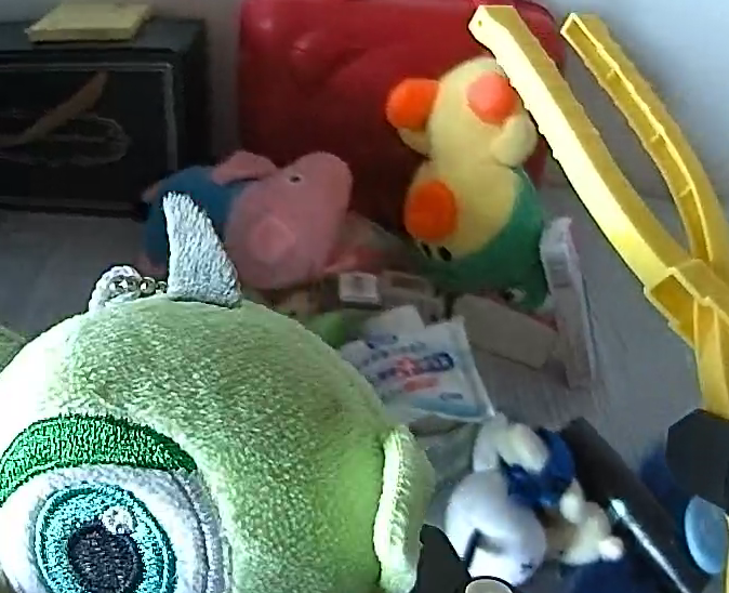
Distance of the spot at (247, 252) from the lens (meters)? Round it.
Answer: 0.47 m
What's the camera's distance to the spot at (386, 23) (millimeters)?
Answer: 507 mm
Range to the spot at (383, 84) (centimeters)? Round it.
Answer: 52 cm
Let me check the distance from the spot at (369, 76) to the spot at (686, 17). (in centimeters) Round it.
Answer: 44 cm
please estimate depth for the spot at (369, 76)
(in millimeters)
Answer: 517 mm
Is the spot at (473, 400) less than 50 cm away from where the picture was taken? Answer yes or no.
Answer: Yes
